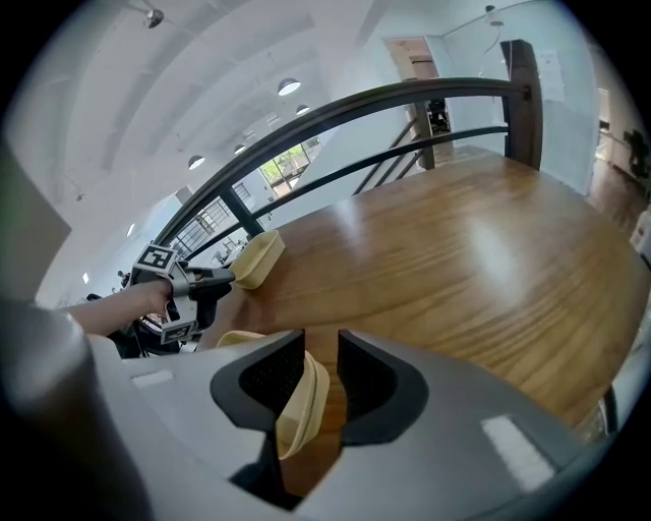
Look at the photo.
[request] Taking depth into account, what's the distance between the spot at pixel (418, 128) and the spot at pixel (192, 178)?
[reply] The direct distance between the spot at pixel (418, 128) and the spot at pixel (192, 178) works out to 234.0in.
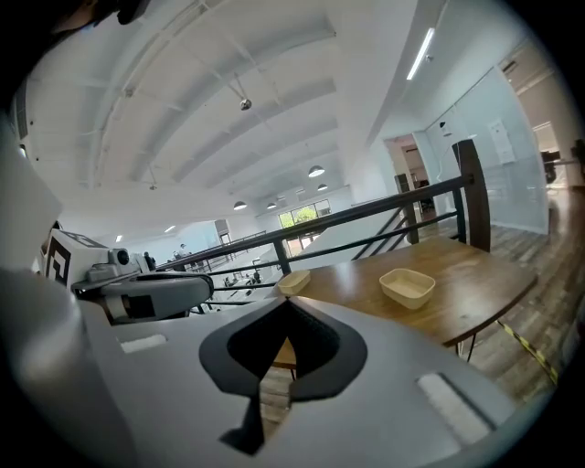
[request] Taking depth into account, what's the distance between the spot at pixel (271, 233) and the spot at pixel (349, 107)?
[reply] The direct distance between the spot at pixel (271, 233) and the spot at pixel (349, 107) works out to 117.3in.
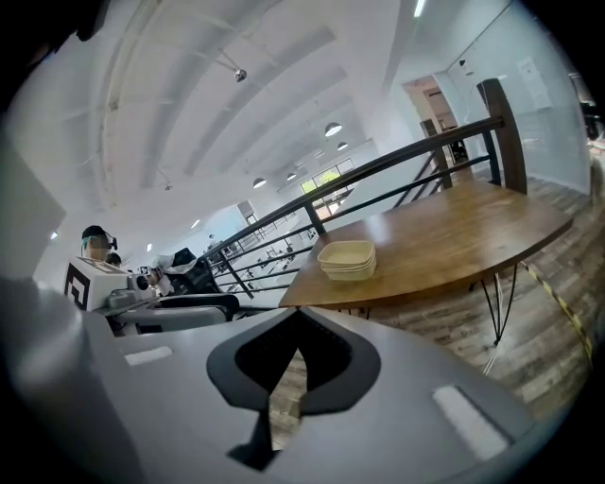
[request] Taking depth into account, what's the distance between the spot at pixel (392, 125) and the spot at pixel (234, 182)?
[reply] The direct distance between the spot at pixel (392, 125) and the spot at pixel (234, 182) works out to 215.6in.
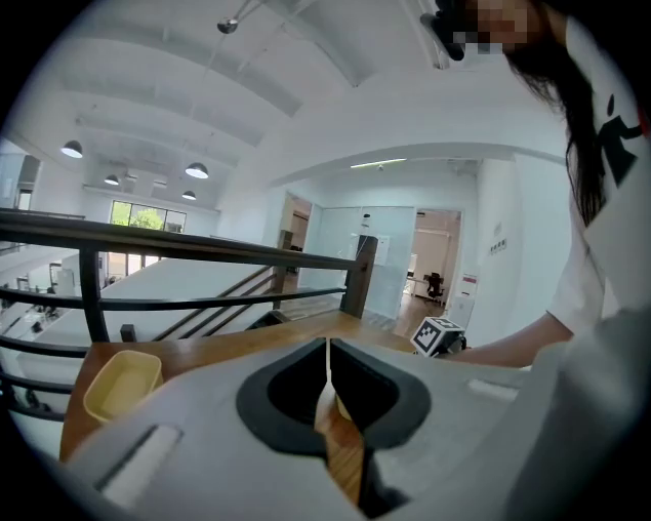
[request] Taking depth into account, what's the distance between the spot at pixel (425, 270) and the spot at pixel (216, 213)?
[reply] The direct distance between the spot at pixel (425, 270) and the spot at pixel (216, 213) works out to 288.0in.
